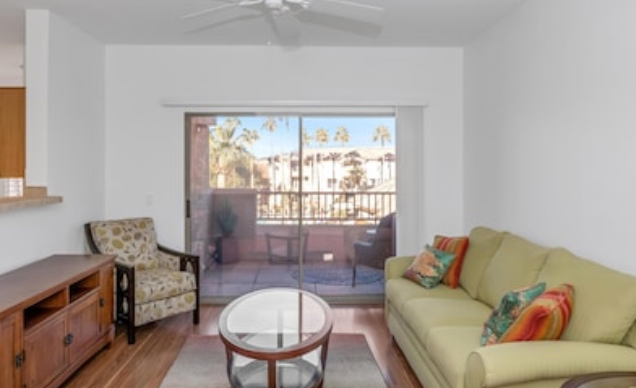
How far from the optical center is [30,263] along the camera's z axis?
404 centimetres

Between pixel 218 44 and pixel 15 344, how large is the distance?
3.51 m

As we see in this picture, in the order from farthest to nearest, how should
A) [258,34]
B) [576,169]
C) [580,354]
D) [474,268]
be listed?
[258,34]
[474,268]
[576,169]
[580,354]

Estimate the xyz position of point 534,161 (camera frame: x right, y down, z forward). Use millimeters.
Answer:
(1542, -229, 4118)

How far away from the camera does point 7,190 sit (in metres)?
7.65

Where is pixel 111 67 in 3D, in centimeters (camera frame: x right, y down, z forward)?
(-203, -124, 555)

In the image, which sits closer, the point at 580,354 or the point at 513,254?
the point at 580,354

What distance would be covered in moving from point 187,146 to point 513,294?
3740 millimetres

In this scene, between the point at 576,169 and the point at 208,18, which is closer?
the point at 576,169

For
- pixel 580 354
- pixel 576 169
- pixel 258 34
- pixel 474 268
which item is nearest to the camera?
pixel 580 354

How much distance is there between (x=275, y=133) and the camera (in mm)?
5849

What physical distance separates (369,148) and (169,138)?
2.04 m

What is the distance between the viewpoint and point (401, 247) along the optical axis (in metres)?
5.81

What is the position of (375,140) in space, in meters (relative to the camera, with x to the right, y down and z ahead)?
(0.60, -0.56, 5.96)

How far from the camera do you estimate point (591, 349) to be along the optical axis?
2535mm

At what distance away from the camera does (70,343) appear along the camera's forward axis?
3.54m

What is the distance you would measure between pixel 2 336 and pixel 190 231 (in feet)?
10.0

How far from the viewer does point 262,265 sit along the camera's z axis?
5.93m

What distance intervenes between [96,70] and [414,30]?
9.67 ft

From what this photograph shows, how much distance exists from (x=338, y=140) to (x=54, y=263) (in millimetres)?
3017

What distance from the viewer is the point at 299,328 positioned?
3.50 meters

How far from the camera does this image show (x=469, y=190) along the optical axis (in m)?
5.59
